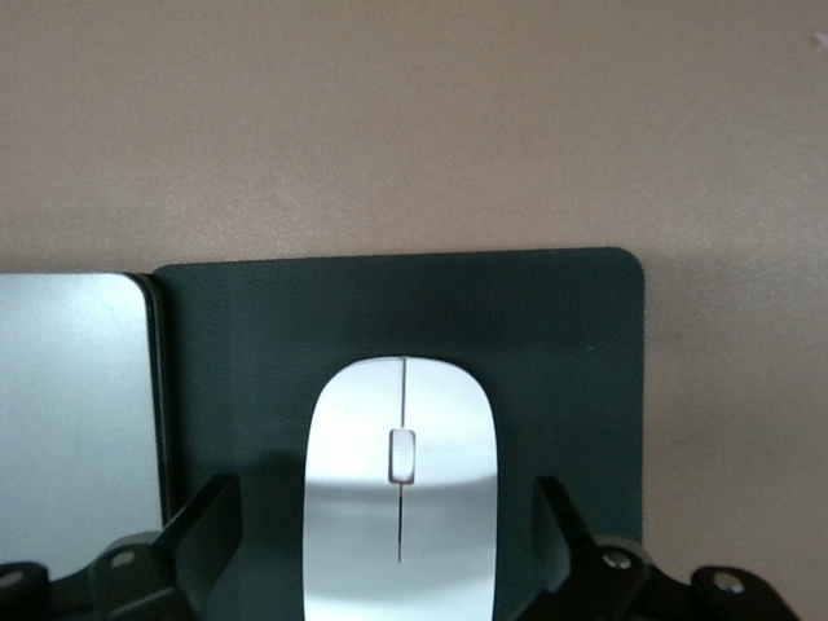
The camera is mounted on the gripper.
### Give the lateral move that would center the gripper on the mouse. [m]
right 0.005 m

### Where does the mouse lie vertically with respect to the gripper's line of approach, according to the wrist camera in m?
up 0.020 m

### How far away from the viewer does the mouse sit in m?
0.152 m

